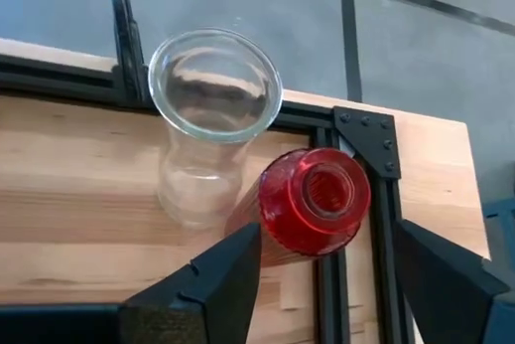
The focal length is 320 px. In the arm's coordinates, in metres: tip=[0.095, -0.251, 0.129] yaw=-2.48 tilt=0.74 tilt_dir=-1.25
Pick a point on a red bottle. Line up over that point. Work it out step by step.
Red bottle: pixel (307, 198)
Going straight down, the gripper lands at: (330, 234)
Error right in the image ~ -0.010 m
Error up in the image ~ 0.010 m
Image right, in the arm's axes = (cos(yaw), sin(yaw)) = (cos(-2.48), sin(-2.48)) = (-0.789, -0.614)
Image up, in the arm's axes = (-sin(yaw), cos(yaw)) = (0.614, -0.789)
Move = error right * image right + error up * image up = -0.010 * (-0.789, -0.614) + 0.010 * (0.614, -0.789) = (0.014, -0.002) m
Goal = tip + move = (0.095, -0.251) + (0.014, -0.002) = (0.109, -0.253) m
Distance to move = sqrt(0.014**2 + (-0.002)**2) = 0.014 m
Already lined up (within 0.02 m)? 0.014 < 0.02, so yes
